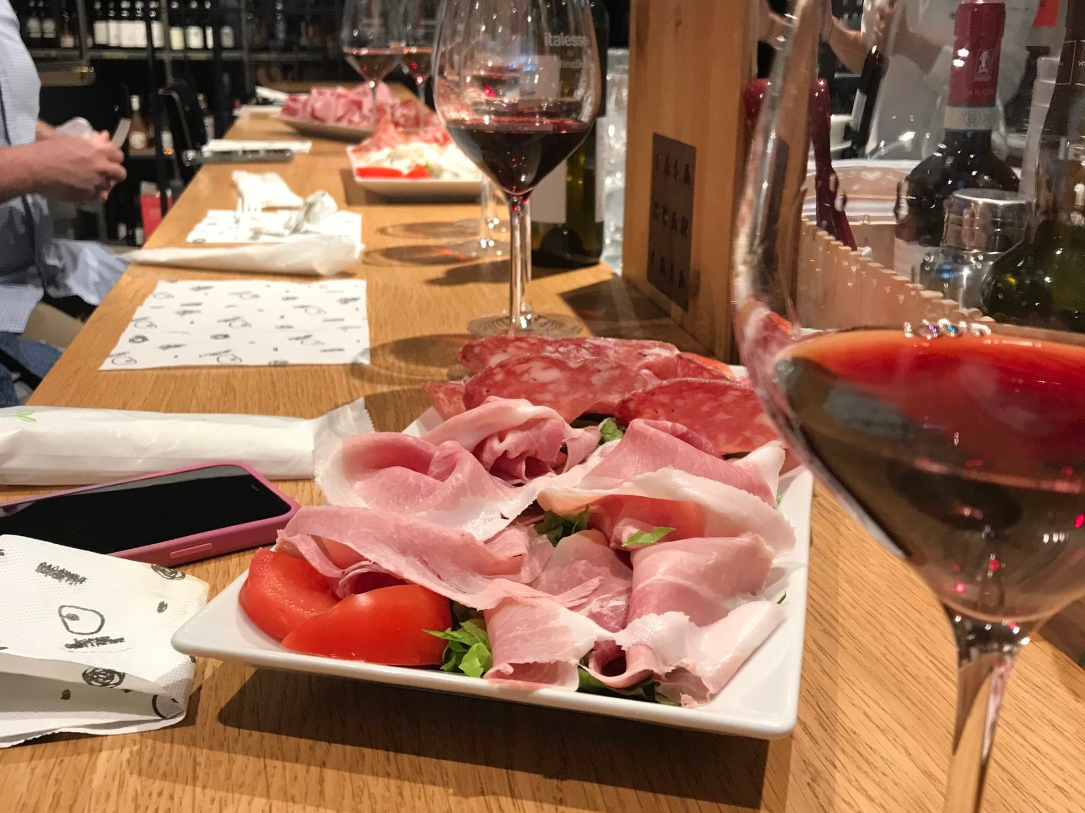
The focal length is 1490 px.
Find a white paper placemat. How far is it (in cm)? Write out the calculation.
Location: (245, 325)
Edges: (122, 334), (367, 317)
Apparent span = √((367 - 122)² + (334 - 317)²) = 246 px
Actual span ≈ 17.6 cm
Distance from the camera = focal length × actual span / apparent span = 1490 × 17.6 / 246 = 106.6 cm
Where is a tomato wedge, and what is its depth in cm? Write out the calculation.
Location: (378, 628)
Edges: (282, 641), (451, 619)
Apparent span = √((451 - 282)² + (641 - 619)²) = 170 px
Actual span ≈ 6.7 cm
Distance from the camera = focal length × actual span / apparent span = 1490 × 6.7 / 170 = 58.7 cm
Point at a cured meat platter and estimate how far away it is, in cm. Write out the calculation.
Location: (551, 545)
Edges: (178, 632), (807, 528)
Apparent span = √((807 - 178)² + (632 - 528)²) = 638 px
Actual span ≈ 26.5 cm
Distance from the camera = focal length × actual span / apparent span = 1490 × 26.5 / 638 = 61.9 cm
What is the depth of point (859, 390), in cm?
46.9
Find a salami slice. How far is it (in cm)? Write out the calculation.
Location: (573, 352)
Edges: (462, 347), (677, 355)
Apparent span = √((677 - 462)² + (355 - 347)²) = 215 px
Actual span ≈ 12.1 cm
Distance from the camera = focal length × actual span / apparent span = 1490 × 12.1 / 215 = 83.9 cm
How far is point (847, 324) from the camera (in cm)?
48.1
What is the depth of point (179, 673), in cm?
60.2
